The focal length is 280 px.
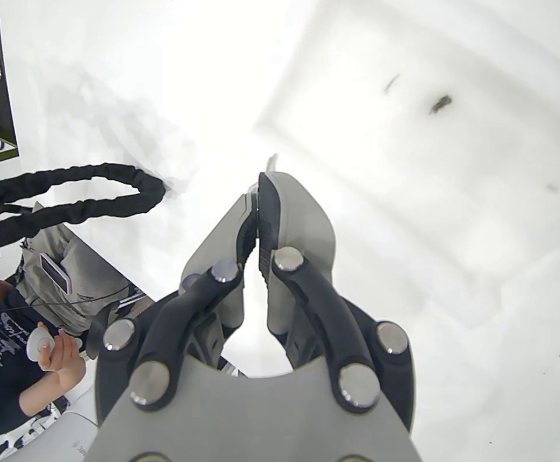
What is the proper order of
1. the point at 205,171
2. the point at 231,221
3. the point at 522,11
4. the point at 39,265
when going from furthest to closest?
1. the point at 39,265
2. the point at 205,171
3. the point at 522,11
4. the point at 231,221

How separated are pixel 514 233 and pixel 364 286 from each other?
0.471ft

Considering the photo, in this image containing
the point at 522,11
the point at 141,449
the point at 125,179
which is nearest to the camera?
the point at 141,449

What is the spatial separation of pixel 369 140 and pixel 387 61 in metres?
0.058

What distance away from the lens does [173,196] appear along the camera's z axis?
0.371 m

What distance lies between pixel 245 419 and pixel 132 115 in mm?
377

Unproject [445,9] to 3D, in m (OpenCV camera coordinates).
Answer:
(0.107, -0.141, 0.157)

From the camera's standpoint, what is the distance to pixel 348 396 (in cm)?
6.0

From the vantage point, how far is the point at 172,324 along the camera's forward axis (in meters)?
0.070

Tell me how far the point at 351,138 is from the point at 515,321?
218 mm

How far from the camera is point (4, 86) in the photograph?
2.478 ft

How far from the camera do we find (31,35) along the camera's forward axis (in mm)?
333

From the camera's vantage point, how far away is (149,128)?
0.328m

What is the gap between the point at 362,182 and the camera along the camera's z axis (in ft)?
0.767

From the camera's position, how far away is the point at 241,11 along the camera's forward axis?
0.702 ft

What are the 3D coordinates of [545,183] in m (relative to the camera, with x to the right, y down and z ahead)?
(0.178, -0.030, 0.181)

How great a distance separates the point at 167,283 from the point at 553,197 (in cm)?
50.3

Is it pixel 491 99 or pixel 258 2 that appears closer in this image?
pixel 491 99

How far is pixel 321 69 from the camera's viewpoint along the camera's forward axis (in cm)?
20.2

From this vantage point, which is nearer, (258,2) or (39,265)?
(258,2)

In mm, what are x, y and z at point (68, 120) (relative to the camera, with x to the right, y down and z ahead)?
(-332, -171, 387)

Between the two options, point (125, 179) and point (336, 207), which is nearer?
point (336, 207)

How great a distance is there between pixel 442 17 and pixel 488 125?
0.251 feet
